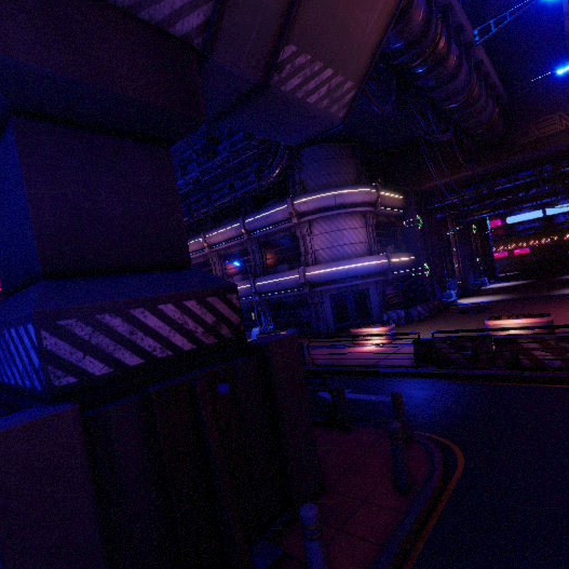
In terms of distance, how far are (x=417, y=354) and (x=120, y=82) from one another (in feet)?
36.9

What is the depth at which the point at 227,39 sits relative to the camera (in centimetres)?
592

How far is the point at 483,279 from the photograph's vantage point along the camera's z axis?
38.1 meters

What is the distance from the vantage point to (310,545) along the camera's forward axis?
350 centimetres

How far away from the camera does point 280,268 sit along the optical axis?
25379 millimetres

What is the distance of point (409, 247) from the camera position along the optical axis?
27.1 metres

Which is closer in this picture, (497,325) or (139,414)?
(139,414)

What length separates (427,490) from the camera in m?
5.13

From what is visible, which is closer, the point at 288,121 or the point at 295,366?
the point at 295,366

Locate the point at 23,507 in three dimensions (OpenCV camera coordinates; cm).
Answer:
(-216, 186, 286)

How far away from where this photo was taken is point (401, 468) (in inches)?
203

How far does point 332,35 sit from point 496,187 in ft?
79.7

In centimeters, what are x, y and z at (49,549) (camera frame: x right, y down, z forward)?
(-202, 228, 293)

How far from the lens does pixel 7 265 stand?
499cm

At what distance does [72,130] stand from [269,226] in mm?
20707

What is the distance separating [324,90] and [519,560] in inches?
349

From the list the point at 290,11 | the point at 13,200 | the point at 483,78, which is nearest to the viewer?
the point at 13,200

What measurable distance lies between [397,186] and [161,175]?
2495 cm

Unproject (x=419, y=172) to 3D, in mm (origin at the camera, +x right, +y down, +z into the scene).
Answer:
(10150, -8339, 25922)

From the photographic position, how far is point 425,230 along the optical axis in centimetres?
2830

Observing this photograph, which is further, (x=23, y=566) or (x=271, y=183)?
(x=271, y=183)

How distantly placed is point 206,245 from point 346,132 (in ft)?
46.3

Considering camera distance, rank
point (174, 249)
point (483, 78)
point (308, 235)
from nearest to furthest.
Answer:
point (174, 249)
point (483, 78)
point (308, 235)
